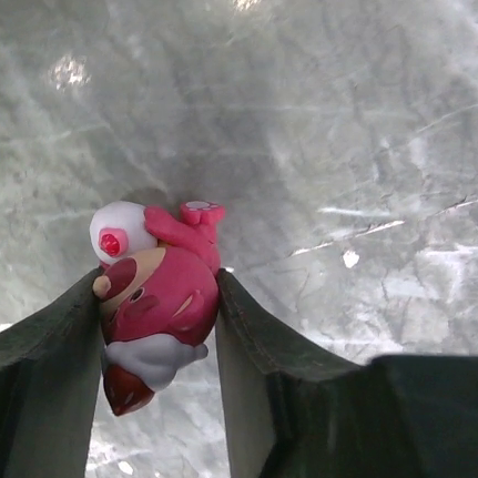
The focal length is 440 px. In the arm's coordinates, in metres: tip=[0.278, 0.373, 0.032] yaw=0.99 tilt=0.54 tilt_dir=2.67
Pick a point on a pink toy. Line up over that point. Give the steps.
Pink toy: at (156, 290)
Where the gripper would land: (160, 280)
Offset right in the image ≈ 0.002 m
Offset up in the image ≈ 0.011 m (measured parallel to the ground, though from here the point appears below the landing spot)
Image right, in the arm's axes = (cos(yaw), sin(yaw)) = (cos(0.99), sin(0.99)) = (0.549, 0.836)
Image up, in the arm's axes = (-sin(yaw), cos(yaw)) = (-0.836, 0.549)
Move = offset right × image right + offset up × image up = 0.002 × (0.549, 0.836) + 0.011 × (-0.836, 0.549) = (-0.008, 0.008) m
Goal = tip + move = (0.278, 0.373) + (-0.008, 0.008) = (0.270, 0.381) m
Length of the move = √((-0.008)² + 0.008²) = 0.011 m
Lined up before the move (within 0.02 m)? 0.011 < 0.02, so yes
